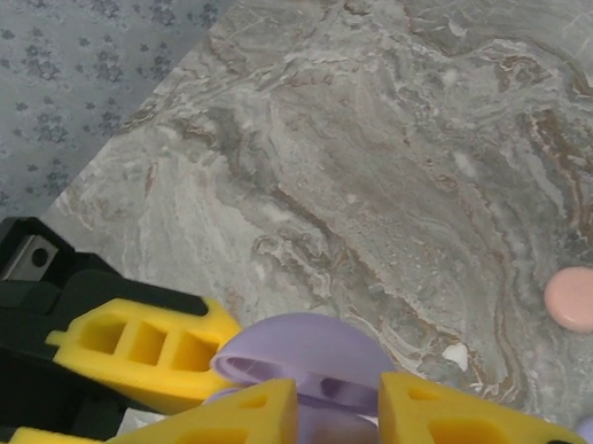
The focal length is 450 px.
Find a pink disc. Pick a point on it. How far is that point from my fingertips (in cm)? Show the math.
Where the fingertips would meet: at (336, 396), depth ≈ 9.3 cm
Pink disc: at (580, 300), depth ≈ 33.0 cm
Forward = object depth - fingertip depth = 33.0 - 9.3 = 23.7 cm
Right of the fingertips ≈ 18.4 cm
Down from the fingertips ≈ 1.9 cm
Straight-line distance = √(forward² + right² + down²) = √(23.7² + 18.4² + 1.9²) = 30.1 cm
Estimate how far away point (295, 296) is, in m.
0.423
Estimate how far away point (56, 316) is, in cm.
11.7
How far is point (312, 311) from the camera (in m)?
0.412
